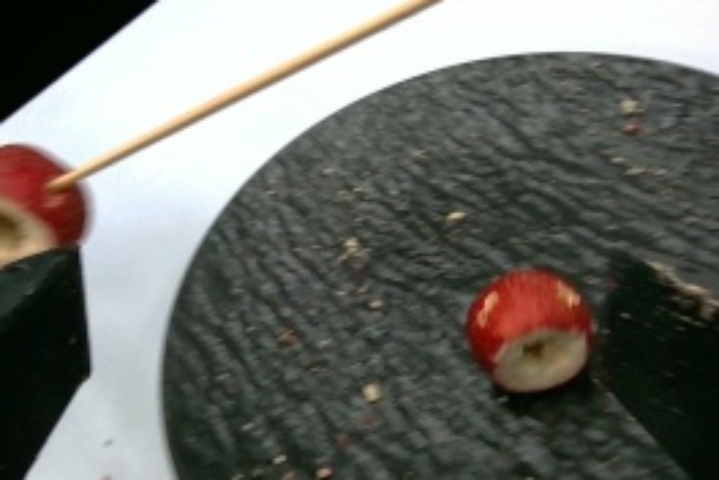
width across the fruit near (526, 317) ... 3cm.
